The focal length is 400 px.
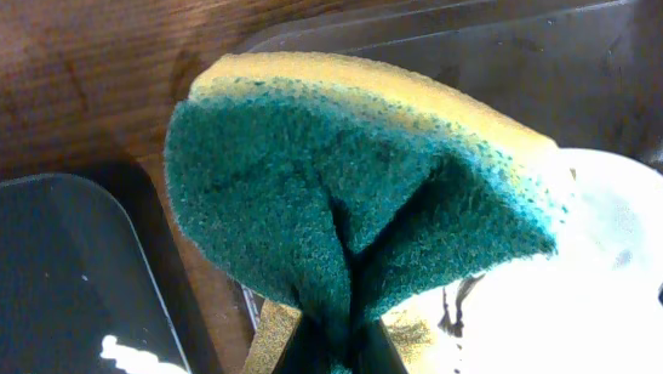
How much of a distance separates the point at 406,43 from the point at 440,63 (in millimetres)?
18

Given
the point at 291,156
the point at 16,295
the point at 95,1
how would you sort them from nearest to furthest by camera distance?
the point at 291,156
the point at 95,1
the point at 16,295

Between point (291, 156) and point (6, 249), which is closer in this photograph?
point (291, 156)

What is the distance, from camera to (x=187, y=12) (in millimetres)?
167

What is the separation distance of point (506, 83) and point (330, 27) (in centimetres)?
8.4

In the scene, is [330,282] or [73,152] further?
[73,152]

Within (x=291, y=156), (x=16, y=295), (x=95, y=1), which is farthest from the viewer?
(x=16, y=295)

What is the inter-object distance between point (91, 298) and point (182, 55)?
0.443ft

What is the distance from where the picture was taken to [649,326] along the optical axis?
22.2 cm

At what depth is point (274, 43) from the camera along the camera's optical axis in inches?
6.64

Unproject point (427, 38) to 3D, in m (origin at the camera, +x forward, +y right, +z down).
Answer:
(0.170, 0.042, -0.065)

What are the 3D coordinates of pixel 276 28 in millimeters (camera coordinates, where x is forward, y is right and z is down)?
(169, -23, -68)

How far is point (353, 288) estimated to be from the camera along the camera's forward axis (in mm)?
83

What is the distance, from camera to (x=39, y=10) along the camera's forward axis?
166 mm

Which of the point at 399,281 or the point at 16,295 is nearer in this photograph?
the point at 399,281

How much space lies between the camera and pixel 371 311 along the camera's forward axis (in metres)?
0.079

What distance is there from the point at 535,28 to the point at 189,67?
0.155 metres

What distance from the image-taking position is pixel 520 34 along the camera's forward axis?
17.0 cm

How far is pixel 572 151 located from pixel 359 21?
0.120 meters

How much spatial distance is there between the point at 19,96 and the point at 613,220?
0.956ft

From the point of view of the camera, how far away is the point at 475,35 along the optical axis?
0.170 meters

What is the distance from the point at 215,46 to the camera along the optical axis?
17.2cm

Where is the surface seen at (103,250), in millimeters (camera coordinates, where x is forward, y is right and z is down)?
(199, -113, 32)
